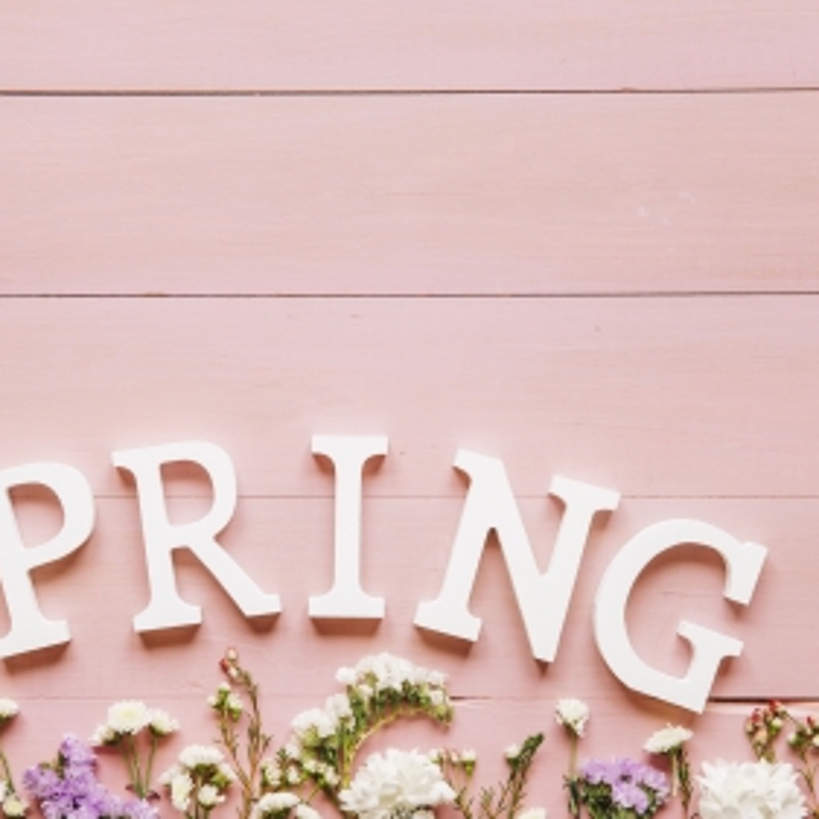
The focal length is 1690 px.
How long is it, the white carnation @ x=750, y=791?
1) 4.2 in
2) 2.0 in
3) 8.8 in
2
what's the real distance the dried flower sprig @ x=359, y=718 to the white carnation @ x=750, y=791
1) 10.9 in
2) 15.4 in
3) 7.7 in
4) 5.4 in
3
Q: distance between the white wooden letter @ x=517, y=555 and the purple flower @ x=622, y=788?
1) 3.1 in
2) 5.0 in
2
